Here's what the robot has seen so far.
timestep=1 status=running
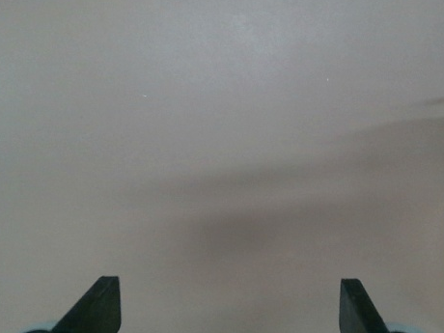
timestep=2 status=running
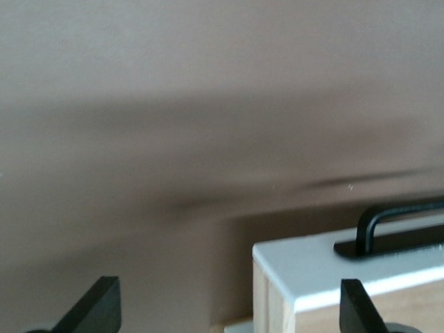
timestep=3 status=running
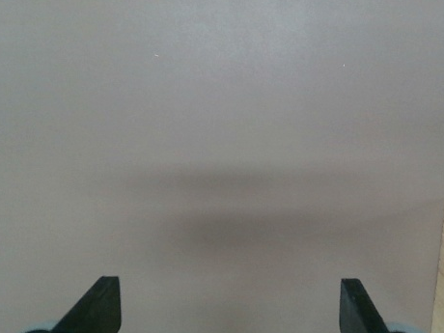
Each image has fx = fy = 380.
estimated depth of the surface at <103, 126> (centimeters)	58
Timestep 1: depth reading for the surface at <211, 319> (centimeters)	64
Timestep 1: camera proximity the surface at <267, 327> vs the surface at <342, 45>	surface at <342, 45>
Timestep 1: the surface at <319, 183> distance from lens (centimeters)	58
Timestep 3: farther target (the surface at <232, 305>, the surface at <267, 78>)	surface at <232, 305>
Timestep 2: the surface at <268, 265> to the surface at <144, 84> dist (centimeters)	20
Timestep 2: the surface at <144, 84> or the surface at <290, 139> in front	surface at <144, 84>
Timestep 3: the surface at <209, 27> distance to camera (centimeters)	53
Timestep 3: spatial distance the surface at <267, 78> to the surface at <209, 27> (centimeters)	11
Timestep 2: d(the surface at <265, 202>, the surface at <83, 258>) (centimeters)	19
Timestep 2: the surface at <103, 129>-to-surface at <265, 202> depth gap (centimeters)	6
